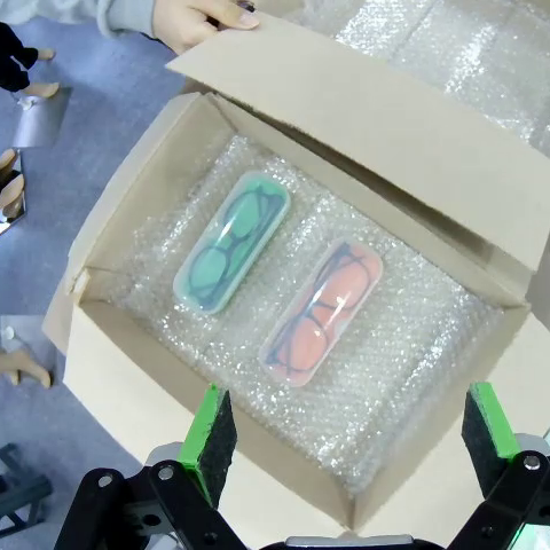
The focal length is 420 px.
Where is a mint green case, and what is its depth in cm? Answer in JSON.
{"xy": [249, 217], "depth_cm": 41.9}
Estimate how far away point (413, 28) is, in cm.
44.0
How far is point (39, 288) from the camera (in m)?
1.454
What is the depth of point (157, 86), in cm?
145.2
